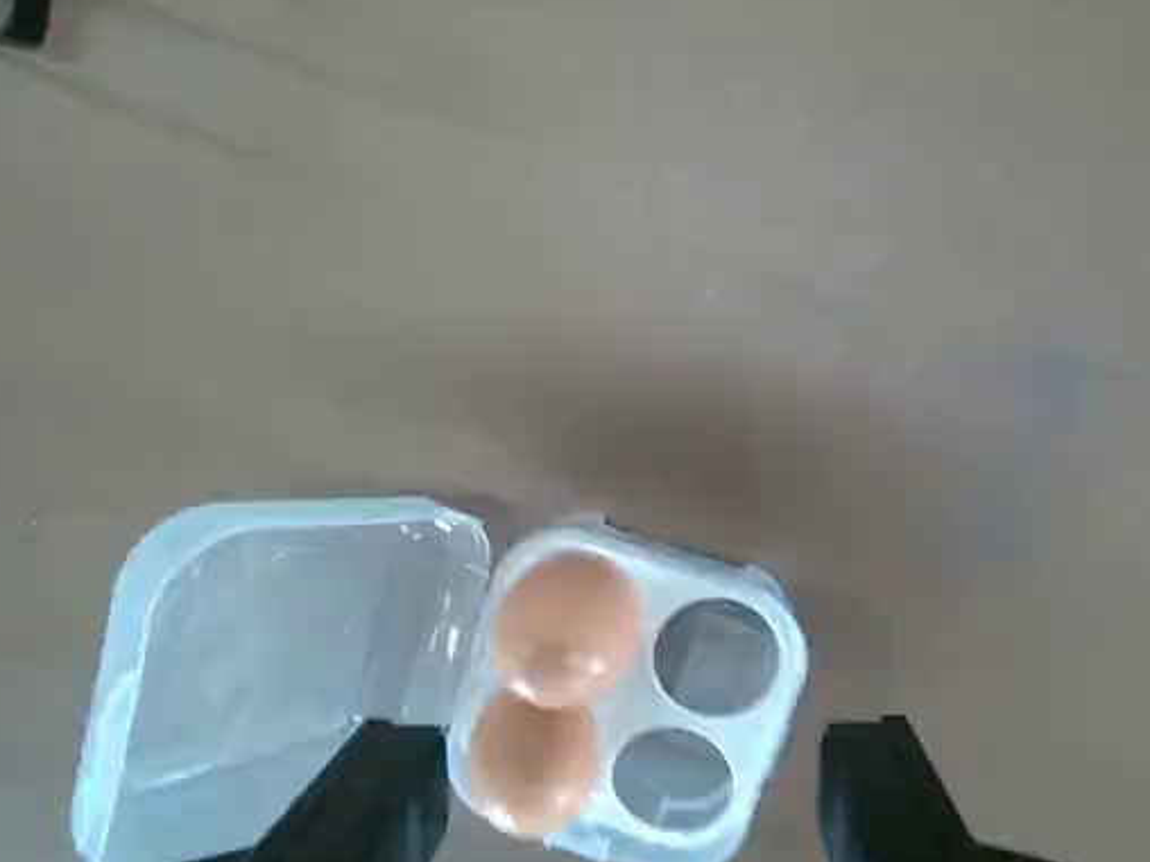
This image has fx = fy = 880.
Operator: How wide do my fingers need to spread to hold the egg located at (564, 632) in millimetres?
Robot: 42
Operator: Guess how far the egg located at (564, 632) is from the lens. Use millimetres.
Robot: 255
